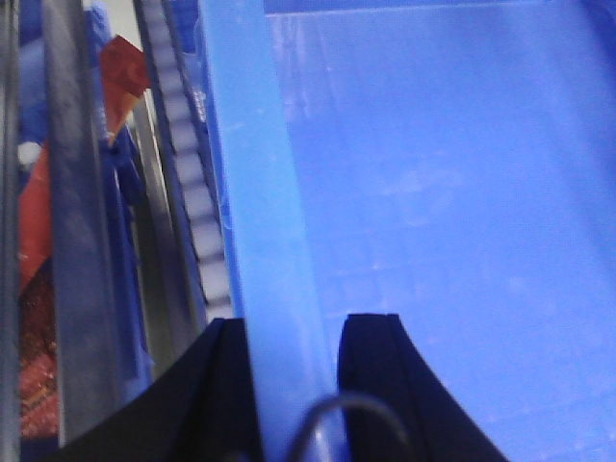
[INFO] range to the spot at pixel (157, 44): 47.1cm
[INFO] camera-nearest of the spot at pixel (261, 160) and the spot at pixel (104, 279): The spot at pixel (261, 160)
[INFO] depth reading for the spot at pixel (552, 290): 27.8cm
